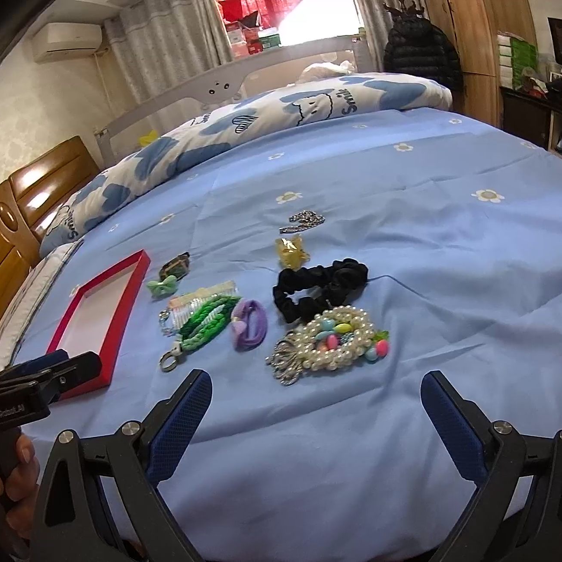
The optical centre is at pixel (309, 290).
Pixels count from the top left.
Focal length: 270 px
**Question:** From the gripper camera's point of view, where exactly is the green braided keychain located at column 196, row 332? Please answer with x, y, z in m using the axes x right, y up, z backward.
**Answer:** (-0.123, -0.037, -0.254)

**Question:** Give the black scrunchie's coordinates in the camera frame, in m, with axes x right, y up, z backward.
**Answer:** (0.019, 0.015, -0.231)

